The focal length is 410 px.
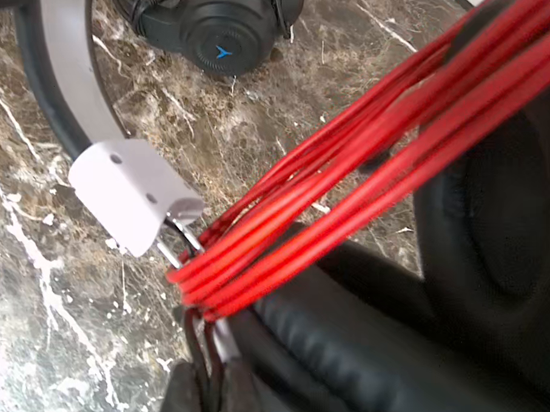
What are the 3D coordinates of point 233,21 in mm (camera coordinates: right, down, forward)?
(-38, -154, 345)

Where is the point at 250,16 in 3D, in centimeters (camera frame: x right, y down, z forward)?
(-2.3, -15.9, 34.7)

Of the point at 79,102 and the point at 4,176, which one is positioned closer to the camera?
the point at 79,102

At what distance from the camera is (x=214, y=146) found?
0.415 m

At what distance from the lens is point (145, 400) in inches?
14.39

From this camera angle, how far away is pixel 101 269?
37.0 centimetres

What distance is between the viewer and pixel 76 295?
0.362m

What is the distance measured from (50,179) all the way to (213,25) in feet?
0.685

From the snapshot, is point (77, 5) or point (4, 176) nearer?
point (77, 5)

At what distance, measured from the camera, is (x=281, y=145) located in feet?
1.427

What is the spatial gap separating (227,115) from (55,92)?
0.986 ft

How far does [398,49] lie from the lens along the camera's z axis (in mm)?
489

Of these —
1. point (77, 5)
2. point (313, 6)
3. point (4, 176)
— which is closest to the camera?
point (77, 5)

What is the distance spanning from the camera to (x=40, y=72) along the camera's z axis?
4.97 inches

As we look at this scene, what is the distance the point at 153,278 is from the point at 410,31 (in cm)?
39.5

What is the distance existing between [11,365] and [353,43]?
46.2 centimetres

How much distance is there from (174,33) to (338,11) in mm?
212

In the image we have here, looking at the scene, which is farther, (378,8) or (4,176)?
(378,8)

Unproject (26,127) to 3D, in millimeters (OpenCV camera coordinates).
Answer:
(-248, -73, 369)

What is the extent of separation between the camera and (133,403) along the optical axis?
1.191 ft

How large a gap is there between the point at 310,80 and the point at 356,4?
117 millimetres

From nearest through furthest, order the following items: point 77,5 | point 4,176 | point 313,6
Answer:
1. point 77,5
2. point 4,176
3. point 313,6

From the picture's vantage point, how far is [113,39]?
15.94 inches
